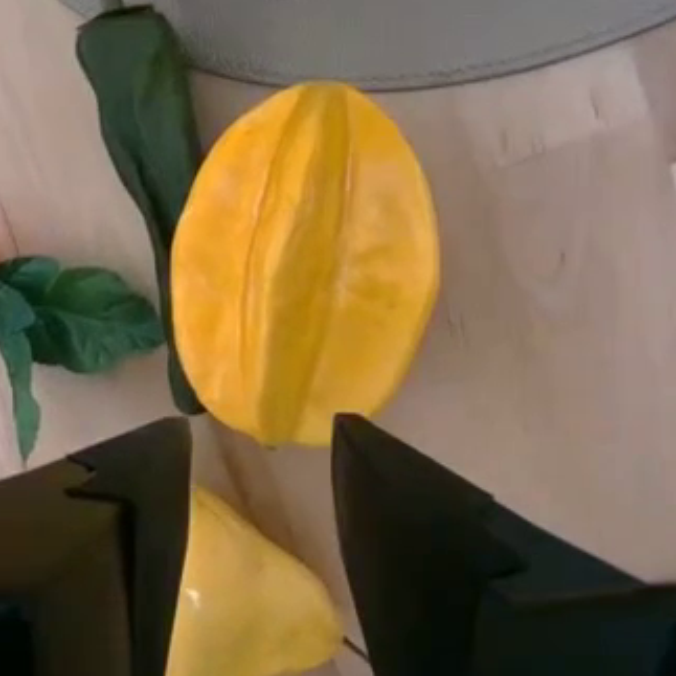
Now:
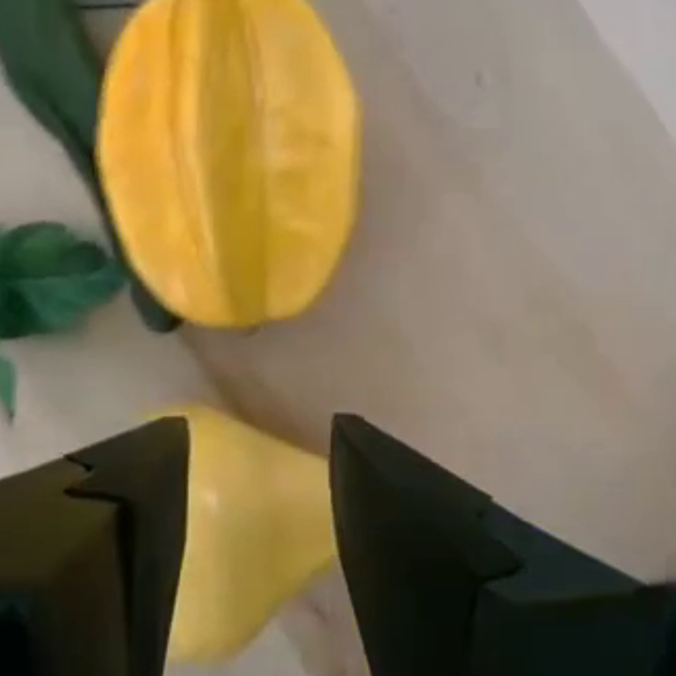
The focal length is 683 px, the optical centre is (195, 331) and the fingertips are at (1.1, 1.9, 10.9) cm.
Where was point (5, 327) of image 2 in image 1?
[40, 352]
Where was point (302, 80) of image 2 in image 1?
[390, 231]
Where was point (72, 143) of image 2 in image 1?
[150, 211]
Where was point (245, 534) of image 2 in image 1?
[223, 627]
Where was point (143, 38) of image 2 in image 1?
[247, 146]
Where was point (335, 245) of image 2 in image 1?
[378, 396]
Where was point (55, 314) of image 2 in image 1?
[90, 355]
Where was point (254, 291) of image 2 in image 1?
[288, 416]
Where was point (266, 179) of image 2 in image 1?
[331, 315]
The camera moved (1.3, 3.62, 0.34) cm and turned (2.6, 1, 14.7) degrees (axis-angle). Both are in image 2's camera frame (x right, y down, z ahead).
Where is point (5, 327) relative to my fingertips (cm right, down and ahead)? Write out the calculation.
Same point in image 1: (40, 352)
Lens distortion: small
With the camera's turn undone = (40, 352) rotated by (-2.6, -1, -14.7) degrees = (41, 423)
Parallax in y = 423 - 327 = 96 px
Pixels from centre = 423 - 331 = 92 px
Depth = (focal length * move down - pixels from centre * move ahead) / parallax = (683 * 3.62 - 92 * 0.34) / 96 = (2472.46 - 31.28) / 96 = 2441.18 / 96 = 25.4 cm
Right of the camera = (x - centre x) * depth / focal length = (5 - 195) * 25.4 / 683 = -7.1 cm
Down from the camera = (y - centre y) * depth / focal length = (327 - 331) * 25.4 / 683 = -0.1 cm
Offset = (right, down, depth) - fingertips = (-7.1, -0.1, 25.4) - (1.1, 1.9, 10.9) = (-8.2, -2.0, 14.5) cm
Between the fingers? no
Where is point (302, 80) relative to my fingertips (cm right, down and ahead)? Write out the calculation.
Same point in image 1: (390, 231)
Lens distortion: small
With the camera's turn undone = (390, 231) rotated by (-2.6, -1, -14.7) degrees = (349, 218)
Parallax in y = 218 - 80 = 138 px
Pixels from centre = 218 - 331 = -113 px
Depth = (focal length * move down - pixels from centre * move ahead) / parallax = (683 * 3.62 - (-113) * 0.34) / 138 = (2472.46 - (-38.42)) / 138 = 2510.88 / 138 = 18.2 cm
Right of the camera = (x - centre x) * depth / focal length = (302 - 195) * 18.2 / 683 = 2.9 cm
Down from the camera = (y - centre y) * depth / focal length = (80 - 331) * 18.2 / 683 = -6.7 cm
Offset = (right, down, depth) - fingertips = (2.9, -6.7, 18.2) - (1.1, 1.9, 10.9) = (1.8, -8.6, 7.3) cm
Between the fingers? no
